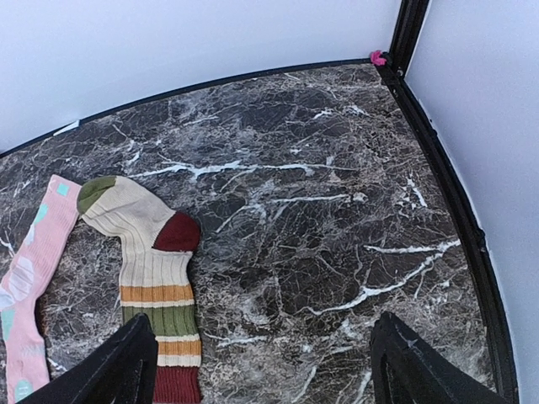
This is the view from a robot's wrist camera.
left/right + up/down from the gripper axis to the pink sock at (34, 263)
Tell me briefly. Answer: Go 29.9cm to the left and 11.1cm down.
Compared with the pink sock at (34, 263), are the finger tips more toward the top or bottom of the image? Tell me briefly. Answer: The finger tips are nearer the bottom of the image than the pink sock at (34, 263).
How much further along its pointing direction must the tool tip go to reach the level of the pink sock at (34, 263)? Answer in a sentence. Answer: Ignoring sideways offset, the pink sock at (34, 263) is ahead of the fingertips along the tool axis by 16.6cm.
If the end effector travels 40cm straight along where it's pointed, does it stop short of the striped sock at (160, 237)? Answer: No.
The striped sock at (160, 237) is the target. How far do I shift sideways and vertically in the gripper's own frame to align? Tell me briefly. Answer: The gripper should go 11.0cm to the left and 7.5cm down.
